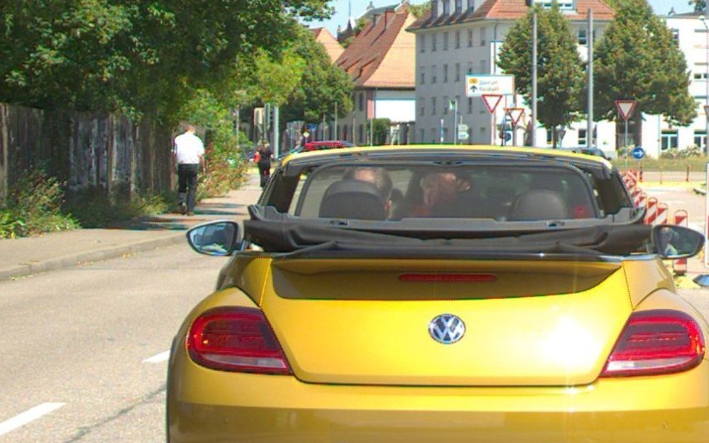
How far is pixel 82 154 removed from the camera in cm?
4989

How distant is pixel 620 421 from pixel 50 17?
31.6 metres

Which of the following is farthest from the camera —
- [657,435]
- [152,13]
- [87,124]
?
[87,124]

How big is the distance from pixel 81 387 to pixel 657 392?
32.4 ft

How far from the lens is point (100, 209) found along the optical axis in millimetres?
51962

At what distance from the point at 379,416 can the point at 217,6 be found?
1796 inches

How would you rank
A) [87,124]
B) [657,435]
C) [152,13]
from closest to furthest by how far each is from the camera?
[657,435] < [152,13] < [87,124]

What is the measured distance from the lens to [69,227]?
145ft

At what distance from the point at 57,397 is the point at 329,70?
175 feet

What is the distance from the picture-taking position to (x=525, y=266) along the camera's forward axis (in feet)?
29.4

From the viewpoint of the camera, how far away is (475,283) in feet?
29.0

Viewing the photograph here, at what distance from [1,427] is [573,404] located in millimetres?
7534

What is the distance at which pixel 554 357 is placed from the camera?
8.64m

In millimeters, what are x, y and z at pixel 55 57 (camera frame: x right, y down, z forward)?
(-4424, -2406, 43775)

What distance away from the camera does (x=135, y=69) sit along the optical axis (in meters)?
45.8

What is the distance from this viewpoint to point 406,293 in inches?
337

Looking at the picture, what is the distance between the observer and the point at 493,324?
867 centimetres

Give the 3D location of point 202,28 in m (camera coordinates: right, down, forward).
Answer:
(-2.39, -3.00, 46.26)

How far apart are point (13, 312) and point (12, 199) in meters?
17.7

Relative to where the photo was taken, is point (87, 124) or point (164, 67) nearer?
point (164, 67)

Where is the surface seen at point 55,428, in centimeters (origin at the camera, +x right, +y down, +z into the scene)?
(-155, 107, 1542)

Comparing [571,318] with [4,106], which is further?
[4,106]
